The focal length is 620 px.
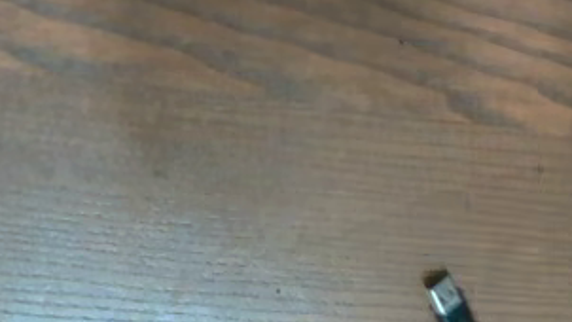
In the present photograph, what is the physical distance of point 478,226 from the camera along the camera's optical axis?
0.268 meters

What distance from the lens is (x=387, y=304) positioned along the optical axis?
261mm

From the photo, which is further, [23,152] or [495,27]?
[495,27]

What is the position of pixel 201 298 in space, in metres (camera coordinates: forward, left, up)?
(0.245, 0.033, -0.055)

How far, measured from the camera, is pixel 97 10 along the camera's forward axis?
0.236 m

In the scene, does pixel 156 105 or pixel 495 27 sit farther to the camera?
pixel 495 27

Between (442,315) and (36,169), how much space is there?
0.578 ft

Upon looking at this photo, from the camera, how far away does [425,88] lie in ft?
0.860

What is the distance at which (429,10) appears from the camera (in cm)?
26.2

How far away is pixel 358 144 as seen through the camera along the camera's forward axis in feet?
0.843

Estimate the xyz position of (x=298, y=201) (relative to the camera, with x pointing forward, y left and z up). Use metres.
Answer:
(0.252, -0.005, -0.017)

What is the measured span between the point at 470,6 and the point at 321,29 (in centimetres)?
6.8

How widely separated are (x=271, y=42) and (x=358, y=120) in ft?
0.157

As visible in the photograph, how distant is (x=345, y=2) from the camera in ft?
0.835

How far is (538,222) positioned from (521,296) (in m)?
0.034

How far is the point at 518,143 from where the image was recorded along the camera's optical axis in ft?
0.889

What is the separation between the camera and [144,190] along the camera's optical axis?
0.241m

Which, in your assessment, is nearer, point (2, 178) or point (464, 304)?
point (2, 178)

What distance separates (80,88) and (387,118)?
123mm

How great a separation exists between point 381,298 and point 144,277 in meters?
0.098

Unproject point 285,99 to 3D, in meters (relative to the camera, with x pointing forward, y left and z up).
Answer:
(0.250, 0.000, 0.025)
